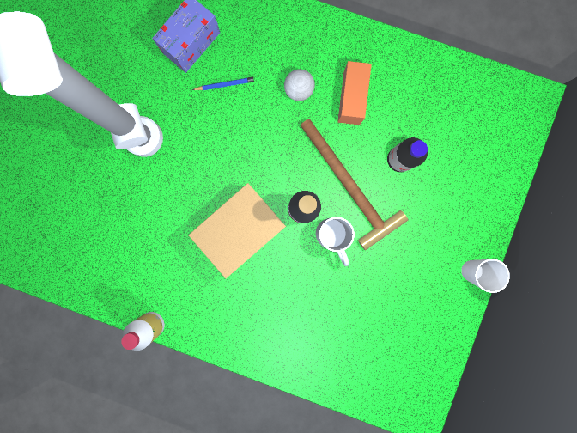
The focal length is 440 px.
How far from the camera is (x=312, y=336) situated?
95.2 cm

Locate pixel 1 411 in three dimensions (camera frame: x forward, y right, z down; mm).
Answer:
(1564, -1056, 718)

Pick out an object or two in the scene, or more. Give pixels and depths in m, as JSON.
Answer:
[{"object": "bottle", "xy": [304, 206], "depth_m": 0.725}, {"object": "box", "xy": [187, 33], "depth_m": 0.880}, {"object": "mug", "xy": [336, 236], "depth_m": 0.952}]

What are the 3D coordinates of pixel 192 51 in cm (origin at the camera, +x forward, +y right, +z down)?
(91.4, -20.1, -34.5)

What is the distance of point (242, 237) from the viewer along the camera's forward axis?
0.872 meters

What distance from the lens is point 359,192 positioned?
93.4cm

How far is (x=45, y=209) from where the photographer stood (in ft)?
3.115

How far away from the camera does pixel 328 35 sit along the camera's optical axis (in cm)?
96.4

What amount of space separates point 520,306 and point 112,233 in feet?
2.756

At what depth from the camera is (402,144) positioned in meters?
0.864

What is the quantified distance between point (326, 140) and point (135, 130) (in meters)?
0.399

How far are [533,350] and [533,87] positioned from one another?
21.84 inches

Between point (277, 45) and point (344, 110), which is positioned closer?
point (344, 110)

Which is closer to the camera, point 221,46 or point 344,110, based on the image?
point 344,110

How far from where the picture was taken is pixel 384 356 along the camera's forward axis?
953 millimetres

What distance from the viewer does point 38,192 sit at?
950mm

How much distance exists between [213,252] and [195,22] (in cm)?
46.5
